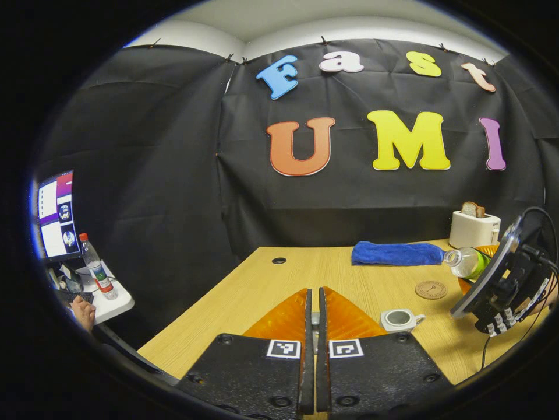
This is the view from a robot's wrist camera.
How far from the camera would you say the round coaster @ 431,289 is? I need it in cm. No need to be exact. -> 30 cm
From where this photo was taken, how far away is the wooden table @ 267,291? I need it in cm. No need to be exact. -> 44 cm
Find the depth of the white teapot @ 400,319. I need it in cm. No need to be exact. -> 20 cm
